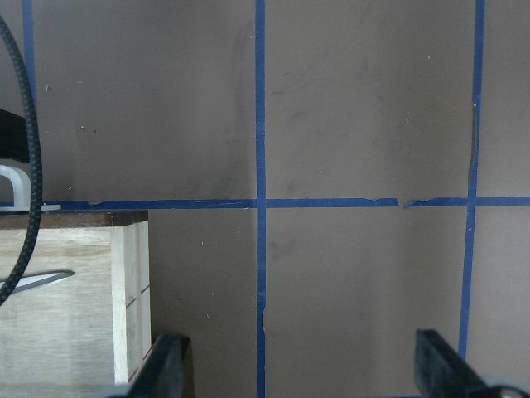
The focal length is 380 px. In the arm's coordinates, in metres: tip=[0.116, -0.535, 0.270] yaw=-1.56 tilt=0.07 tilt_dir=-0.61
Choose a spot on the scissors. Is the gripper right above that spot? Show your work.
Scissors: pixel (30, 282)
Spot straight below the gripper: (270, 241)
Offset right in the picture ≈ -0.195 m
Offset up in the picture ≈ -0.009 m
Picture right, in the arm's axes = (cos(yaw), sin(yaw)) = (cos(-1.56), sin(-1.56)) = (0.011, -1.000)
Picture up, in the arm's axes = (-sin(yaw), cos(yaw)) = (1.000, 0.011)
Move = offset right × picture right + offset up × picture up = -0.195 × (0.011, -1.000) + (-0.009) × (1.000, 0.011) = (-0.011, 0.195) m
New position = tip + move = (0.116, -0.535) + (-0.011, 0.195) = (0.105, -0.340) m
Distance to move = √((-0.011)² + 0.195²) = 0.195 m
Lined up (within 0.02 m)? 0.195 ≥ 0.02, so no
